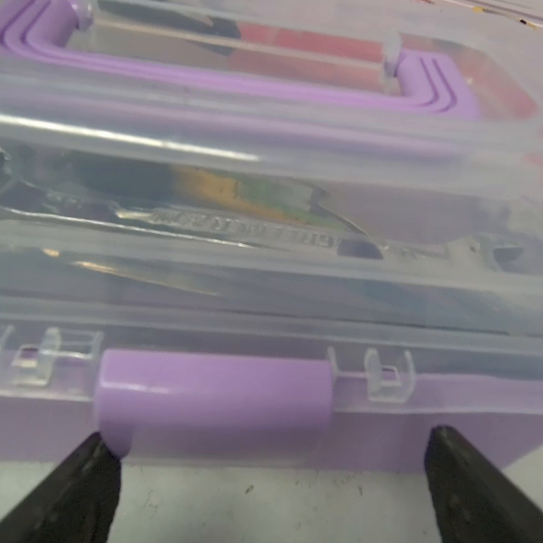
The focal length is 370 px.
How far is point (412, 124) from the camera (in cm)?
8.8
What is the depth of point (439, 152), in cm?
8.6
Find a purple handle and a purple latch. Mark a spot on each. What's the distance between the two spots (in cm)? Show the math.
Purple handle: pixel (28, 29), depth ≈ 9.2 cm
Purple latch: pixel (192, 407), depth ≈ 7.5 cm
Difference in the image plane ≈ 9.1 cm
Depth difference = 9.2 - 7.5 = 1.7 cm
Total distance = sqrt(difference in the image plane^2 + depth difference^2) = sqrt(9.1^2 + 1.7^2) = 9.3 cm
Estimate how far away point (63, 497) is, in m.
0.07
